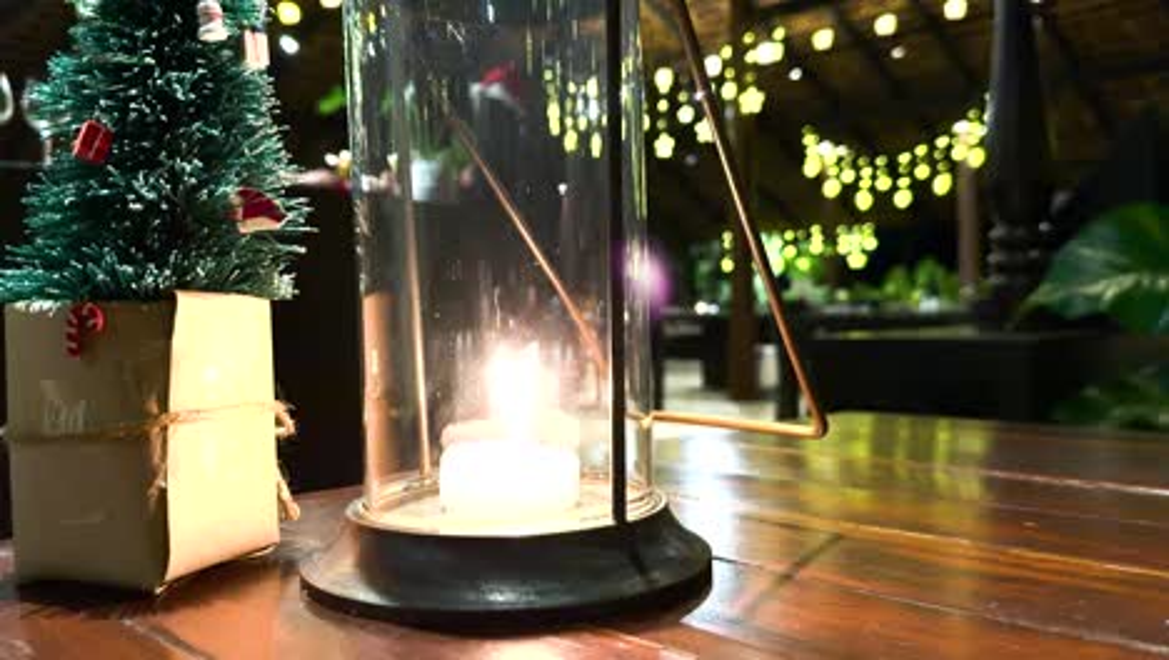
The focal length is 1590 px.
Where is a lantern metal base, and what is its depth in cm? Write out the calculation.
Pixel: (505, 576)
Edges: (300, 576), (710, 571)
Apparent size = √((710 - 300)² + (576 - 571)²) = 410 px
Physical size ≈ 14.0 cm
Depth = focal length × physical size / apparent size = 1590 × 14.0 / 410 = 54.3 cm
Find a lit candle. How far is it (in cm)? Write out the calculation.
Pixel: (513, 448)
Edges: (493, 521), (535, 346)
Apparent size = √((535 - 493)² + (521 - 346)²) = 180 px
Physical size ≈ 6.6 cm
Depth = focal length × physical size / apparent size = 1590 × 6.6 / 180 = 58.3 cm
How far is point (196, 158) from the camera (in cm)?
59.9
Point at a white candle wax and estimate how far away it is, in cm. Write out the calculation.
Pixel: (508, 478)
Edges: (440, 481), (578, 478)
Apparent size = √((578 - 440)² + (481 - 478)²) = 138 px
Physical size ≈ 5.0 cm
Depth = focal length × physical size / apparent size = 1590 × 5.0 / 138 = 57.6 cm
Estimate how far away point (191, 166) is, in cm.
59.3
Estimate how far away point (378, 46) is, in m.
0.612
